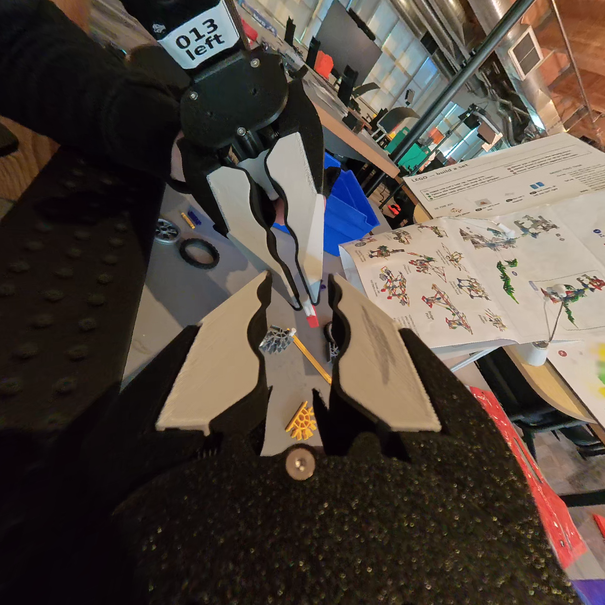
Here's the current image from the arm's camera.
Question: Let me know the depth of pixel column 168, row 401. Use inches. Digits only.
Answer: 2.6

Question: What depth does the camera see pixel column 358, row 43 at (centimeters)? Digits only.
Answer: 443.9

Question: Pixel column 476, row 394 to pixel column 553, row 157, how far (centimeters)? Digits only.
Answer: 42.1

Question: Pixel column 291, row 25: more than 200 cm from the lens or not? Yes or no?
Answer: Yes.

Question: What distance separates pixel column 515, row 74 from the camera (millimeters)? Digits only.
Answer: 4181

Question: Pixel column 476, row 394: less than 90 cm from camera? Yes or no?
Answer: Yes.

